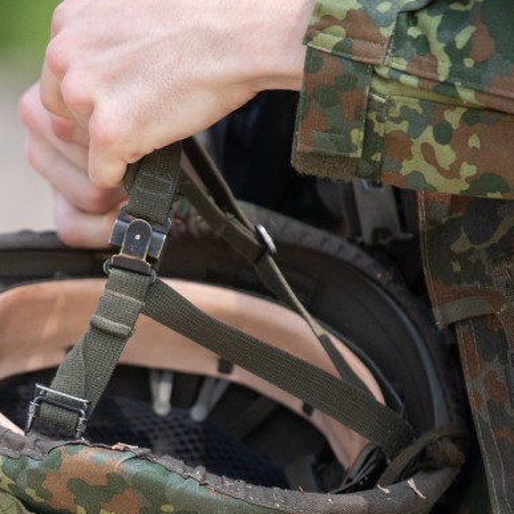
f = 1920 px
(1) closer to camera: the beige helmet padding or the rolled sleeve cuff? Answer in a sentence.
Solution: The rolled sleeve cuff is the nearer one.
(2) Could you estimate how far pixel (330,454) is from the camera, in mm? Tell me briefly.
Solution: About 1070 mm.
(3) For the log: distance between the olive green strap near (193,323) and pixel (330,454), in mm? Tell me briefly.
Solution: Approximately 151 mm.
(4) Is the camera more than 500 mm away from the olive green strap near (193,323)? (yes/no)
Solution: yes
(5) is pixel (142,101) further away than 2000 mm from cam
(yes/no)
Solution: no
(6) Give me the depth of pixel (88,458). I need it in mm. Tell me briefly.
Solution: 901 mm, roughly.
